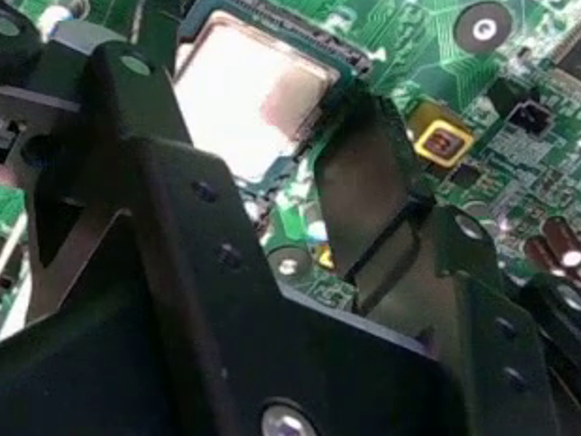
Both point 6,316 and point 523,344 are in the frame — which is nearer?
point 523,344

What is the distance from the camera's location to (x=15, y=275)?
0.18 m

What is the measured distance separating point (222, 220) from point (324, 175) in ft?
0.26

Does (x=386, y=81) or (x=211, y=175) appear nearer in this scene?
(x=211, y=175)

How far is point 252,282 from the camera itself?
0.262 feet

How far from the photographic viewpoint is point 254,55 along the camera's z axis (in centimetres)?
14.8

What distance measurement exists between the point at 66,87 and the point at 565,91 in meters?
0.12

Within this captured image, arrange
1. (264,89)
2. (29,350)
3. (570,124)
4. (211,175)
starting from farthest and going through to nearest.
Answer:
(570,124)
(264,89)
(211,175)
(29,350)

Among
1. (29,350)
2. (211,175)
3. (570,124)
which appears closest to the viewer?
(29,350)

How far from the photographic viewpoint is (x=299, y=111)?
0.16 meters

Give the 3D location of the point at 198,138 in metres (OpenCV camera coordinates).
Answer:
(-0.020, -0.017, 0.158)

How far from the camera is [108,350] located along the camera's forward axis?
7.1 cm

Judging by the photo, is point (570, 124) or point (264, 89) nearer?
point (264, 89)

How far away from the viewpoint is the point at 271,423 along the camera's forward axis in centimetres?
6.6

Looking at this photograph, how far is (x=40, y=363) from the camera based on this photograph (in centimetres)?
6.6

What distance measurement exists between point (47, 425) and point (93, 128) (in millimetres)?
49

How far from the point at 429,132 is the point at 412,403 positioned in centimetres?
8.6

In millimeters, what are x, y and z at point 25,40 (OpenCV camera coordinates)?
(-37, -25, 100)

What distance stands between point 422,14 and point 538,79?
0.108 feet

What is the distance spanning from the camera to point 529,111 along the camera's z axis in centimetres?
16.8

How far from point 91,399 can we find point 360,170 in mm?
90

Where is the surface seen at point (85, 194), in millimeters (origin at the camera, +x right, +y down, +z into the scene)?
(-28, -3, 99)

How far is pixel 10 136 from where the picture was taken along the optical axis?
10.3 cm
